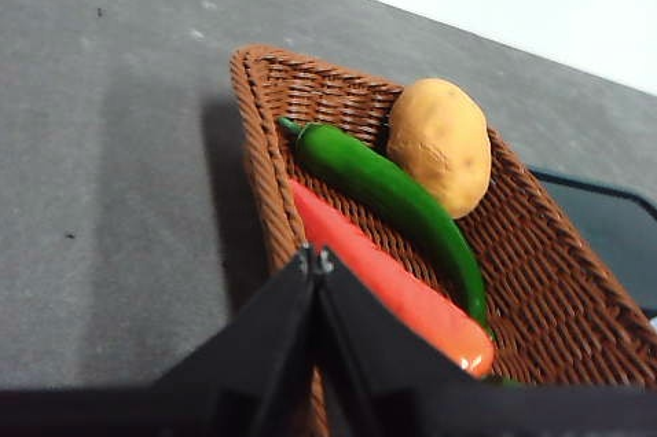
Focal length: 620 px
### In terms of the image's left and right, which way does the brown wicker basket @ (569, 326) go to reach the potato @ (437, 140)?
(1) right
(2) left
(2)

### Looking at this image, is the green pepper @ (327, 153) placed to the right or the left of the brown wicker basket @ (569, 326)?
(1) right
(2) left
(2)

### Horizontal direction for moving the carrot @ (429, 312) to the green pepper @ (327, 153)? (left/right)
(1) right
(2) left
(2)

